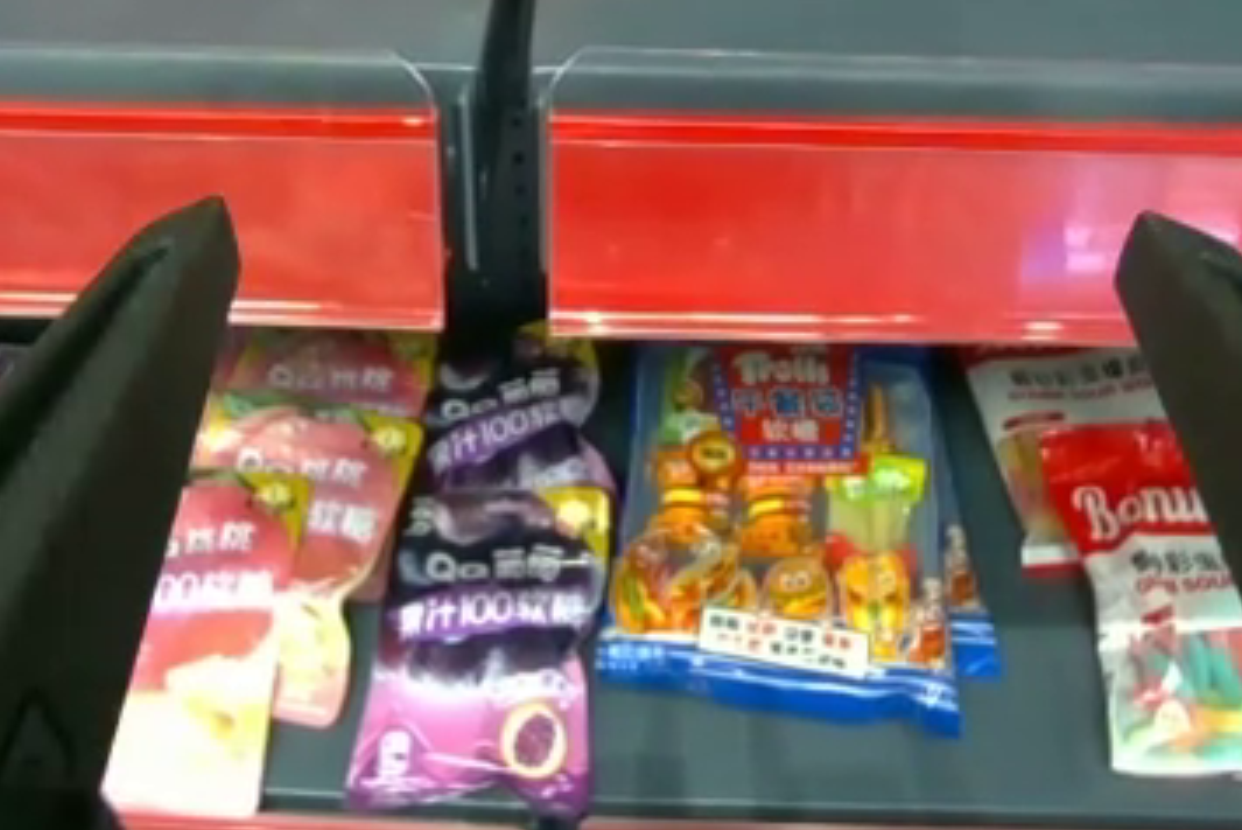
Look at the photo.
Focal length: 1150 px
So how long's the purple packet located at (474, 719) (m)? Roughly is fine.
Probably 0.15 m.
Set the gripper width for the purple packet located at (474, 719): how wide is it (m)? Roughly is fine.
Looks like 0.10 m.
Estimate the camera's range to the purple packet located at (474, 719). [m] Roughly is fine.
Approximately 0.55 m.
